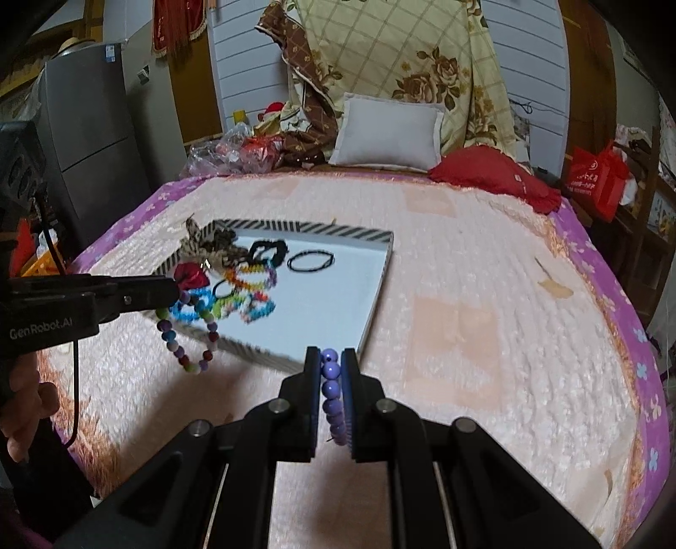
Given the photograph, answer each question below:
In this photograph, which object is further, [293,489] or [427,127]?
[427,127]

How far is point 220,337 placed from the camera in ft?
0.77

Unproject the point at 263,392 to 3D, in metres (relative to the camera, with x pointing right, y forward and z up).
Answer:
(-0.060, 0.225, -0.098)

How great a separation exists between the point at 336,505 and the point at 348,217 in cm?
44.4

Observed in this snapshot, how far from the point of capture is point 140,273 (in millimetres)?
412

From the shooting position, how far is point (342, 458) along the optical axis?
174 mm

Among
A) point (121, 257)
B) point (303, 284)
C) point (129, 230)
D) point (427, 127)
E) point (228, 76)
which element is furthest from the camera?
point (228, 76)

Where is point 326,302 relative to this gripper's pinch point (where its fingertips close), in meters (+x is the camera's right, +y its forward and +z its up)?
(0.000, 0.176, 0.021)

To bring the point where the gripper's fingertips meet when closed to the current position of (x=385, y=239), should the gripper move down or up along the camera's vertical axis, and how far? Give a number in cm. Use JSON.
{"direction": "up", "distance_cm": 10.7}

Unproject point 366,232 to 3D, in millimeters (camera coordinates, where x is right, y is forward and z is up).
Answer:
(57, 360, 80)

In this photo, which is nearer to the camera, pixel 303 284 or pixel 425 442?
pixel 425 442

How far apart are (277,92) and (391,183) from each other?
0.87m

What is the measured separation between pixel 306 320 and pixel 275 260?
122mm

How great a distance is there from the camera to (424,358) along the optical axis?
0.777ft

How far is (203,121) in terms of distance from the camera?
1.13 m

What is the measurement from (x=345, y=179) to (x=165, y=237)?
476mm

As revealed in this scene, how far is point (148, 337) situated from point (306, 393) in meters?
0.31

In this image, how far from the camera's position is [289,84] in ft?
2.84

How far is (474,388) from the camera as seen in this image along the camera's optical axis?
7.98 inches

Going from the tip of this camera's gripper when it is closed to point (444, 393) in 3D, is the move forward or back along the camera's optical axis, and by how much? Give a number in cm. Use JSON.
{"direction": "forward", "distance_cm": 7.6}

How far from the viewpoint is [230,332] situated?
0.28 meters

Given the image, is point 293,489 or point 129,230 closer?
point 293,489

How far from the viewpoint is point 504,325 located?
0.823ft

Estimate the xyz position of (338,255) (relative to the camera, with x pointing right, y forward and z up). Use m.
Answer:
(0.018, 0.372, 0.048)

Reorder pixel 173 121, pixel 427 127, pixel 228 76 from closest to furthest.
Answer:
pixel 427 127, pixel 228 76, pixel 173 121

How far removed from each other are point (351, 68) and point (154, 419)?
121.2cm

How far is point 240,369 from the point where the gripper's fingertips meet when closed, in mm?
154
